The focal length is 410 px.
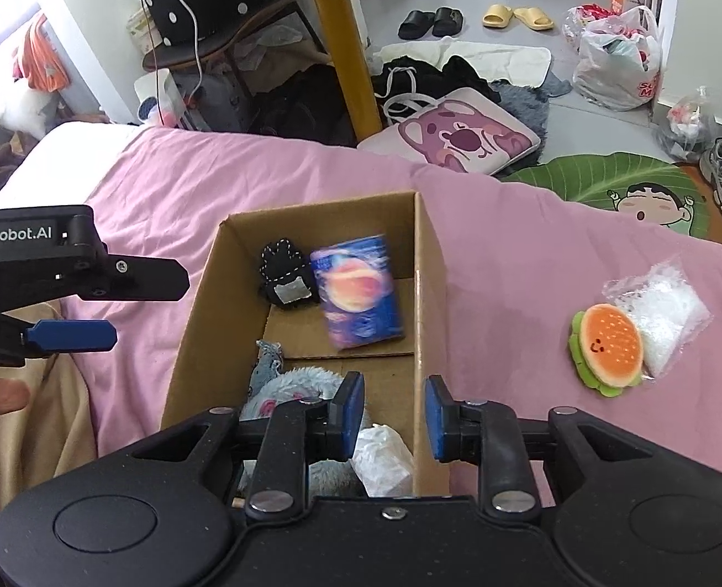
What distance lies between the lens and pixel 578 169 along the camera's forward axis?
35.20 inches

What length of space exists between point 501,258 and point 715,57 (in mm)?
1064

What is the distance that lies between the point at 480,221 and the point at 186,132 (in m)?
0.453

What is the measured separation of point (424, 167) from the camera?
1.270 ft

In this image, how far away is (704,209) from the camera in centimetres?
73.6

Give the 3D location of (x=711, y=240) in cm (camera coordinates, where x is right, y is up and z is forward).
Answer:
(81.1, 12.1, 69.7)

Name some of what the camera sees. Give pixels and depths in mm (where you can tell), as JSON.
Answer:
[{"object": "black soft toy", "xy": [284, 275], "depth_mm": 308}, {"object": "burger plush", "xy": [607, 352], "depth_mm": 224}, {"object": "open cardboard box", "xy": [430, 272]}, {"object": "light-blue plush", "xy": [293, 389]}, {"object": "blue printed packet", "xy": [358, 298], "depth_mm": 276}, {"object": "yellow table leg", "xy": [336, 29], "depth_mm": 743}]

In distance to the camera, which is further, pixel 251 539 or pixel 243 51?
pixel 243 51

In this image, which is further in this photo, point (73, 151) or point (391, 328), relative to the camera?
point (73, 151)

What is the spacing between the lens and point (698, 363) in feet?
0.733

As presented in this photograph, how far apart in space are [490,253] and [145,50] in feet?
4.404

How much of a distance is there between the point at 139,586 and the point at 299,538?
0.024 meters

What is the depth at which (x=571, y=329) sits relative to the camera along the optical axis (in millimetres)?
268

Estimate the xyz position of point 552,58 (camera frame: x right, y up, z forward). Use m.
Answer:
(0.659, 0.831, 1.166)

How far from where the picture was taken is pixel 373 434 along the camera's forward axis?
0.202 metres

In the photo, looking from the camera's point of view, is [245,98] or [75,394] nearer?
[75,394]

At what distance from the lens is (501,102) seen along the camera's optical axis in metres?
1.084

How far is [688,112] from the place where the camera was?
2.354 ft
